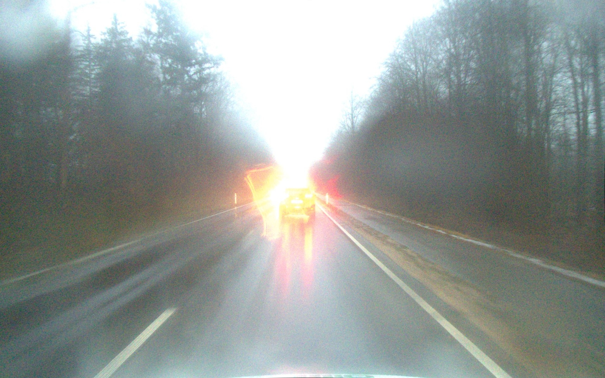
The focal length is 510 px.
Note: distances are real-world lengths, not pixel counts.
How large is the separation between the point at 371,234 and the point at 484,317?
11.9 m

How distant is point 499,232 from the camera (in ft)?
80.7

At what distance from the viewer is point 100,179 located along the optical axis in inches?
1359

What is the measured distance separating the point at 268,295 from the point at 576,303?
176 inches

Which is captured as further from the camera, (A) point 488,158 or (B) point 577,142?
(A) point 488,158

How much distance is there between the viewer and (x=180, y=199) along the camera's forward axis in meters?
44.9

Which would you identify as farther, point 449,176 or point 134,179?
point 134,179

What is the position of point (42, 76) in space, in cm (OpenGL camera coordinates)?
(-882, 347, -1696)

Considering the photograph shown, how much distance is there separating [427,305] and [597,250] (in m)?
13.8

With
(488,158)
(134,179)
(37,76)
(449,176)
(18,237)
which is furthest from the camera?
(134,179)

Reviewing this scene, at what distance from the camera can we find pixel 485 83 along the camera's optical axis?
24.3 meters

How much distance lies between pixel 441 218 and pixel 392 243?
18382 millimetres

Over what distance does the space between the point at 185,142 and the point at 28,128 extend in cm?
4380

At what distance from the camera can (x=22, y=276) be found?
9.19 m

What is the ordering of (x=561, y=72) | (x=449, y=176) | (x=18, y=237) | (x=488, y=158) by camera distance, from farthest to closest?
(x=449, y=176), (x=488, y=158), (x=561, y=72), (x=18, y=237)

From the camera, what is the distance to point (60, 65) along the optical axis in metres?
32.0

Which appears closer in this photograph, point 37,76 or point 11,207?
point 37,76

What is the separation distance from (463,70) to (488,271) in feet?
69.8

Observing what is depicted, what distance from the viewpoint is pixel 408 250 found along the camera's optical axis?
13.6 m

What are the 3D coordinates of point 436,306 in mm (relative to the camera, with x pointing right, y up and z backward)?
(1704, -1519, -6739)

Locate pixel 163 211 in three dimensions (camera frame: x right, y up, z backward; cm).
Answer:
(-1059, -180, -3738)

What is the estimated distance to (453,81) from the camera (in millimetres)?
27865

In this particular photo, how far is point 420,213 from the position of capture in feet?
124
